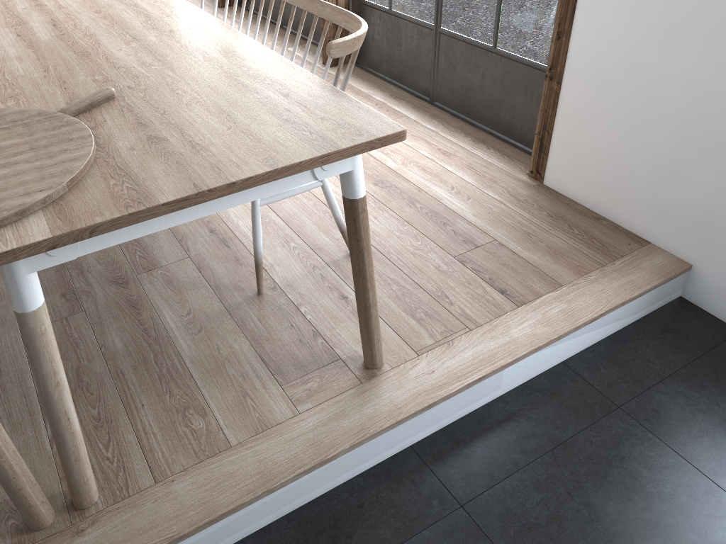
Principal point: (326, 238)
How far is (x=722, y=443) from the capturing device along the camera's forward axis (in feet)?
5.68

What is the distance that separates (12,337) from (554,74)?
2142 millimetres

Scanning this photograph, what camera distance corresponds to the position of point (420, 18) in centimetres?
324

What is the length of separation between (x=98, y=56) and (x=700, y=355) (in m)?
2.11

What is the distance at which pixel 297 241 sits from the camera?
7.77 feet

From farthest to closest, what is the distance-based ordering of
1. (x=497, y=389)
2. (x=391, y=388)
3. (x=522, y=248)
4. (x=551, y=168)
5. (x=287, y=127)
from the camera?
1. (x=551, y=168)
2. (x=522, y=248)
3. (x=497, y=389)
4. (x=391, y=388)
5. (x=287, y=127)

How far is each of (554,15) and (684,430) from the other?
162 cm

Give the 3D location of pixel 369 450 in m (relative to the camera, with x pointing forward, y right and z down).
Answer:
(1.67, 0.11, 0.57)

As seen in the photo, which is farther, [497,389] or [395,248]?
[395,248]

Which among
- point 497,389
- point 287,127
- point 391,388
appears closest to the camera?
point 287,127

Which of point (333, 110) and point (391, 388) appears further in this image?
point (391, 388)

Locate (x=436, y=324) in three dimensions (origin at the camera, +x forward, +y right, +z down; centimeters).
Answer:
(196, 34, 27)

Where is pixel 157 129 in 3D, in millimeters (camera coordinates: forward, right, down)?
(1448, -392, -253)

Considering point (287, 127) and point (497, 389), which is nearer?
point (287, 127)

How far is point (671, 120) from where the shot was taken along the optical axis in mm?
2063

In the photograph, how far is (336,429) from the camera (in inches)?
64.9

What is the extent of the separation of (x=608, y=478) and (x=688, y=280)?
2.94ft

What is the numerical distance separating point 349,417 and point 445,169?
144cm

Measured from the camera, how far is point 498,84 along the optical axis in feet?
9.53

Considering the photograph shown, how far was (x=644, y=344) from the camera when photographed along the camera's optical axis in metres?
2.05

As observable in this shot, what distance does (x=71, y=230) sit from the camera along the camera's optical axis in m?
1.11

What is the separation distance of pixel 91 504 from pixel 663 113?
206 cm

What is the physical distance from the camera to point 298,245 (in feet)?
7.69
